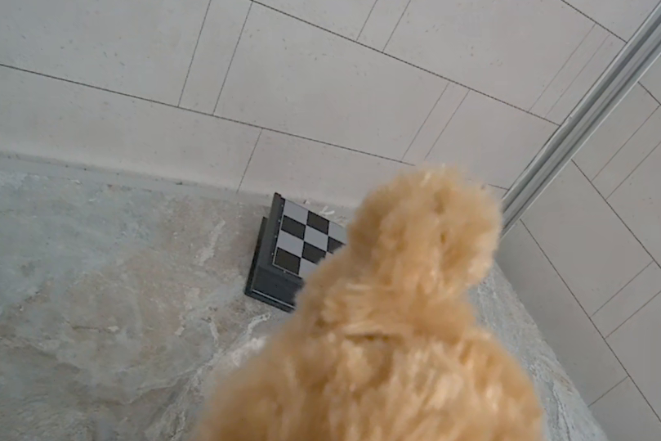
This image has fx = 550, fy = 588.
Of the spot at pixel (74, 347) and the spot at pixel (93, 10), the spot at pixel (93, 10) is higher.
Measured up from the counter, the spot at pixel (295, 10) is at 19.8 cm.
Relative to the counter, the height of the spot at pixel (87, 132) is 2.2 cm.
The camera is 39.0 cm above the counter.
